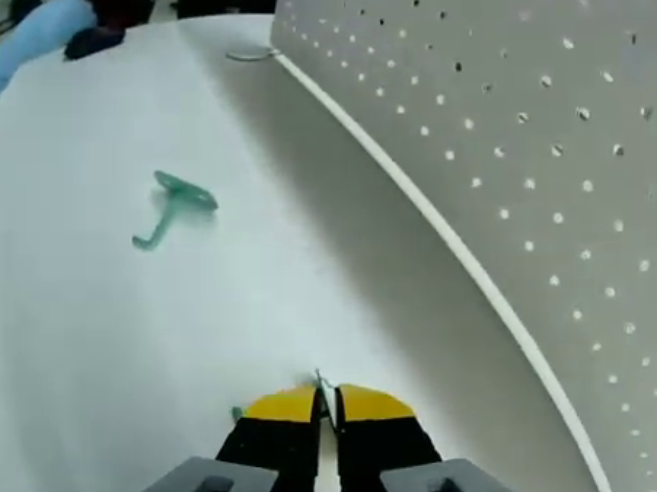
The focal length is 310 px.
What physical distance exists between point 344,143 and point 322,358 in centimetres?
17.3

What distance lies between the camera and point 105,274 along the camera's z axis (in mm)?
132

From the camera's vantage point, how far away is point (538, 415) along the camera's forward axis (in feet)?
0.459

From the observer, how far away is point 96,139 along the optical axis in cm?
18.5

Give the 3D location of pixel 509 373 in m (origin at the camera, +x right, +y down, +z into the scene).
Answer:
(0.111, 0.079, 0.155)

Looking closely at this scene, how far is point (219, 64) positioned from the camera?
29.1 cm

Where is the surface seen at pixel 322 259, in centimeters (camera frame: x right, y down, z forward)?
(-0.3, 0.8, 17.2)

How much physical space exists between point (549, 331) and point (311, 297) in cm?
14.8

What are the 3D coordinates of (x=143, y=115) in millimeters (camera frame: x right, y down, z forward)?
(-158, -111, 212)

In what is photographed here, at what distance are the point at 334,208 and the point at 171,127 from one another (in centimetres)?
14.7

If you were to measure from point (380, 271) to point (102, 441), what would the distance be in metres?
0.172

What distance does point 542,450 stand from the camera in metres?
0.125

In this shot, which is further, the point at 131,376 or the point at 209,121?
the point at 209,121

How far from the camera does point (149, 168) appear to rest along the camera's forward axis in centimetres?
18.1

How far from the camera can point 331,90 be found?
0.860 ft

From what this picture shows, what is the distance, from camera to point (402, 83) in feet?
0.631

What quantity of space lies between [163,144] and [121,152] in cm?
3.4

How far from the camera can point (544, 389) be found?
15.2cm

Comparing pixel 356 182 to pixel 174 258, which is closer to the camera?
pixel 174 258

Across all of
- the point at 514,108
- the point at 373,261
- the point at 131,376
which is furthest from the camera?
the point at 373,261

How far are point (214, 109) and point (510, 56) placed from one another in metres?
0.227

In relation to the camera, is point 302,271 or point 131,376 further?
point 302,271

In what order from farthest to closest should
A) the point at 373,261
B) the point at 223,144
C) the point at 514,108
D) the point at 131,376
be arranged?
the point at 223,144
the point at 373,261
the point at 514,108
the point at 131,376
